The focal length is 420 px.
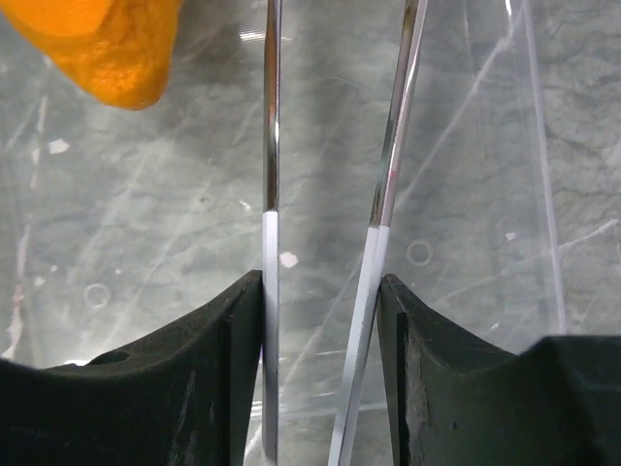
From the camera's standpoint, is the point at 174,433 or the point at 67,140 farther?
the point at 67,140

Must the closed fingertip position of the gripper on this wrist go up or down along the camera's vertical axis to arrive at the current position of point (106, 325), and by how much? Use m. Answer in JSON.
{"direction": "down", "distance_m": 0.024}

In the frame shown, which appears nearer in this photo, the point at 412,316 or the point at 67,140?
the point at 412,316

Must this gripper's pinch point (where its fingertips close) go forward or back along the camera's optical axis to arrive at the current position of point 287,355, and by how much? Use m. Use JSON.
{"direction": "forward", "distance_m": 0.040}

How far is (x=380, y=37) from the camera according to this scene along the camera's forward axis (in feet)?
0.584

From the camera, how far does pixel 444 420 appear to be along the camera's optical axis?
0.060 meters

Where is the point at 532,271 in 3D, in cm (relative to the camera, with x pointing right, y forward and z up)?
(9.8, 17.9, -1.7)

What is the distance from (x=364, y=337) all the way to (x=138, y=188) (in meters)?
0.117

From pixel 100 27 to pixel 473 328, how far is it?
0.175 m

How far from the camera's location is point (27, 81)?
0.625 ft

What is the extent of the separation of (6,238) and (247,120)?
0.120 m

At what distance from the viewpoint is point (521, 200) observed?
177 mm

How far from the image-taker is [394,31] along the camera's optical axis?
0.582 feet

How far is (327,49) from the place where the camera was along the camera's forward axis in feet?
0.590

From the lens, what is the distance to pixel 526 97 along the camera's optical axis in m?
0.175

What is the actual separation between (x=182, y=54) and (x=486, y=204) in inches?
5.77

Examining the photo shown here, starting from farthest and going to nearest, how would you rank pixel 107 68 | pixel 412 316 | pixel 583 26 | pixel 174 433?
pixel 583 26 > pixel 107 68 > pixel 412 316 > pixel 174 433

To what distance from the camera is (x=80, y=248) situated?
7.60 inches

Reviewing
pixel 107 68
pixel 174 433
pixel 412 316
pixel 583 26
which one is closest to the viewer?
pixel 174 433

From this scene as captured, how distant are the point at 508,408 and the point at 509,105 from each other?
0.542 feet

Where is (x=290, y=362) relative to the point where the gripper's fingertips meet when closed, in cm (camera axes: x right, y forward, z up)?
(-1.3, 4.0, -4.0)

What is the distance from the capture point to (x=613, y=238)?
0.574 feet

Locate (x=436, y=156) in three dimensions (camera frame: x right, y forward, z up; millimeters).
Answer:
(55, 179, 33)

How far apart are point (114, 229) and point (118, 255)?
0.012m

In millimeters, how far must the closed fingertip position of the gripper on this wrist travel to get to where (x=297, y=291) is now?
40

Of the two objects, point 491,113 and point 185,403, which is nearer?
point 185,403

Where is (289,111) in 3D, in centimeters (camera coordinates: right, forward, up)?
(-0.9, 18.3, 5.3)
